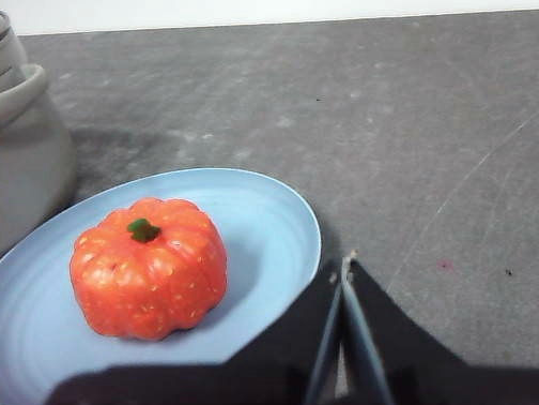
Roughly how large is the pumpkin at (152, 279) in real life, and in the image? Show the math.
Actual size ≈ 7.3 cm
Edge pixels: (125, 208), (172, 331)
Size in pixels = sqrt((172 - 125)^2 + (331 - 208)^2) = 132 px
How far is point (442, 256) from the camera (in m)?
0.301
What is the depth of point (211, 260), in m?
0.259
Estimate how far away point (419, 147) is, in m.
0.411
